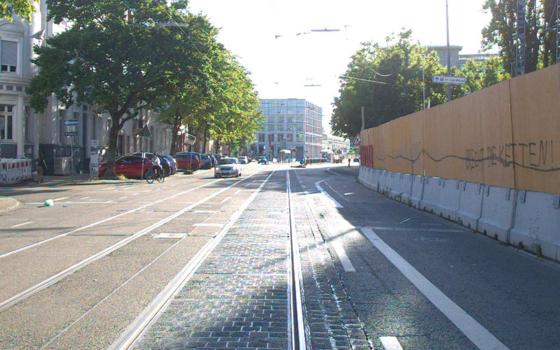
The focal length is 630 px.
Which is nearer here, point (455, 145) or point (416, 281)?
point (416, 281)

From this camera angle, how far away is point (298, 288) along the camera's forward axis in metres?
7.32

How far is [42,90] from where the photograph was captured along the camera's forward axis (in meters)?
33.2

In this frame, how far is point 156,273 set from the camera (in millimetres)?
8074

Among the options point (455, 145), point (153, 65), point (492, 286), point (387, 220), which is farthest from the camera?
point (153, 65)

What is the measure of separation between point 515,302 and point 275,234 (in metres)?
6.05

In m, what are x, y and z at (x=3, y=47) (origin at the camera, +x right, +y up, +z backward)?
(-15.70, 6.91, -36.30)

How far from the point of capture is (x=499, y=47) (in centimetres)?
5095

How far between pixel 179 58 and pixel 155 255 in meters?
27.4

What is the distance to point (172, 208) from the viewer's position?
59.3 ft

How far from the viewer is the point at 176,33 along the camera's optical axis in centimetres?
3816

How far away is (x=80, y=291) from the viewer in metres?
7.04

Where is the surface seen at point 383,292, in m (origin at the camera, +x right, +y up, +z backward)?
(1.17, -1.27, -7.13)

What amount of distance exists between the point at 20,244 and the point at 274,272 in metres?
4.96

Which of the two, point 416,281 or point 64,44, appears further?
point 64,44

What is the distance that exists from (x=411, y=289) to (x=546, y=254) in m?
4.06

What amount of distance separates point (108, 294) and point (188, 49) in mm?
33004

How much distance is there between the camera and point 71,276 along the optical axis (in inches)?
316

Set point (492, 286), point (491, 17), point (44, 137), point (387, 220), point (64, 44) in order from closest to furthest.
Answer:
point (492, 286) < point (387, 220) < point (64, 44) < point (44, 137) < point (491, 17)

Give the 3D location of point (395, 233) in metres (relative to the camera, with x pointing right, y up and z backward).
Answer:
(2.34, -1.12, -12.77)

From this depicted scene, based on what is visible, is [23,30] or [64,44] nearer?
[64,44]

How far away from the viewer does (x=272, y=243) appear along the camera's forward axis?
11.0m

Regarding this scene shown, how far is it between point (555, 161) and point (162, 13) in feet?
90.5
